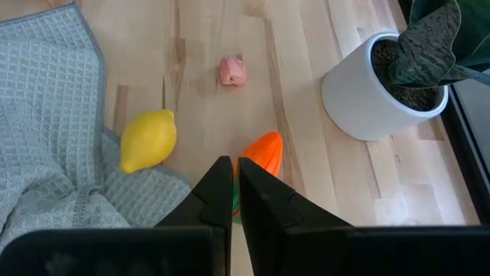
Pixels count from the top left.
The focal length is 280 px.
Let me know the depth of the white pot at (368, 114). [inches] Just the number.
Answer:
10.9
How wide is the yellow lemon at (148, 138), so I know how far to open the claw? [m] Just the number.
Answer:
0.043
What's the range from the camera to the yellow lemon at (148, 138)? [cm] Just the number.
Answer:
22.1
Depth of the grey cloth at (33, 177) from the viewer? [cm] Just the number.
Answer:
17.2
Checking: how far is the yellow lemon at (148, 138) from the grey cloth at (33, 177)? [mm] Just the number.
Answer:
80
